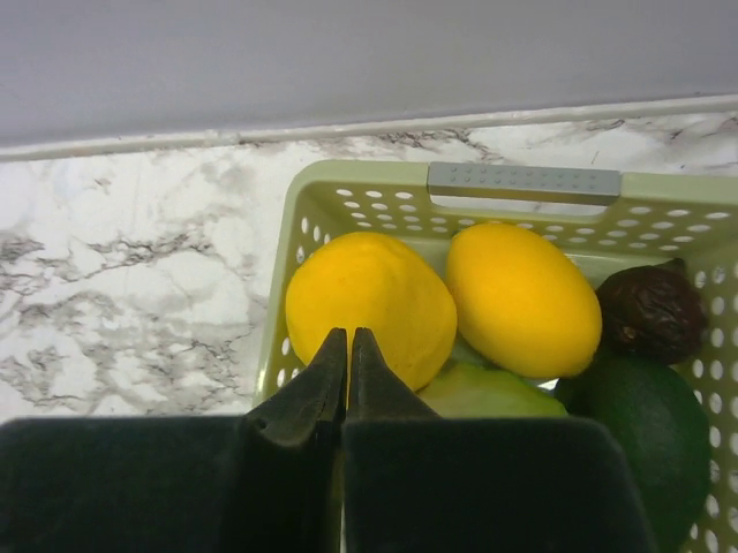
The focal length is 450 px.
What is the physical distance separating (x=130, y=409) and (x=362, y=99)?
0.260 metres

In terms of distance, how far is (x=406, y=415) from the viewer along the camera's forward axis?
78 millimetres

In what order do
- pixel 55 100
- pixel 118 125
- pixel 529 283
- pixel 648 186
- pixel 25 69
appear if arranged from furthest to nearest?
1. pixel 118 125
2. pixel 55 100
3. pixel 25 69
4. pixel 529 283
5. pixel 648 186

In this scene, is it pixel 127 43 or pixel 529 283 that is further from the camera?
pixel 127 43

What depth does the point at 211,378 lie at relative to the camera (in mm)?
297

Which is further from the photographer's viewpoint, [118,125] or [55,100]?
[118,125]

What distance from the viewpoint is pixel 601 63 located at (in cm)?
25.3

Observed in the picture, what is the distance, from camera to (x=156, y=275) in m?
0.318

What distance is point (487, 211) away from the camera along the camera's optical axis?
0.748 feet

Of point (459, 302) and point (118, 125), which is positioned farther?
point (118, 125)

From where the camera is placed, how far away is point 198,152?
32.8 cm

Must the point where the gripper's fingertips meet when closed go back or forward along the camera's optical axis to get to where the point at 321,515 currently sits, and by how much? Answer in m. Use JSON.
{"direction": "back", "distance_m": 0.086}

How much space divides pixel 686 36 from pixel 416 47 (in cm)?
13.8

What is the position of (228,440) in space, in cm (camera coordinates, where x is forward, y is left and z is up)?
(3.5, 1.1, -1.2)

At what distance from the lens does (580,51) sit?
0.243 metres

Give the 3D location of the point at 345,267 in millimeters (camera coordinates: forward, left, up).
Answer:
(186, 11, 5)

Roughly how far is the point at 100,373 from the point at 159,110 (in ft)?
0.622

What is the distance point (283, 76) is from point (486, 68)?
12.0 cm

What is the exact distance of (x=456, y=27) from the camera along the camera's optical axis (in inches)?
8.89

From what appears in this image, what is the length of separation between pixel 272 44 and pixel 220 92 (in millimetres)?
67

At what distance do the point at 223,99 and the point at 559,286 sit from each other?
240 mm

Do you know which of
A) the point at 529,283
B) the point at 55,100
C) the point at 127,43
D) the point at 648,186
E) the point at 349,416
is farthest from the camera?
the point at 55,100

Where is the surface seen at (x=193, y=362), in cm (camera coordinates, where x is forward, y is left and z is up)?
(30.2, 12.0, -5.6)

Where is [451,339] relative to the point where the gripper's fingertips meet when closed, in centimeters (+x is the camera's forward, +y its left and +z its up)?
(4.9, -4.1, -0.7)

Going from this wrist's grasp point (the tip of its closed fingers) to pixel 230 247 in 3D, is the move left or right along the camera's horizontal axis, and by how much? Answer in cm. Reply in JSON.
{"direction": "left", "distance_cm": 9.1}

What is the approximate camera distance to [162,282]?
1.038 ft

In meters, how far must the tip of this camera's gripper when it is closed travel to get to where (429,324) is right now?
0.051
